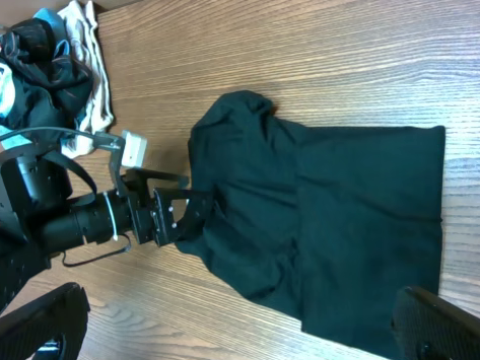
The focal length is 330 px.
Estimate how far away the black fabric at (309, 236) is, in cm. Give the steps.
Actual span ≈ 23.6 cm
Opposite edges: (295, 316), (329, 128)
Apparent span = √((329 - 295)² + (316 - 128)²) = 191 px
Depth = focal length · actual span / apparent span = 330 · 23.6 / 191 = 40.8 cm
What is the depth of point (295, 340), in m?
0.420
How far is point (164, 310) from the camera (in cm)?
53.5
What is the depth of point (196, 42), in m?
0.498
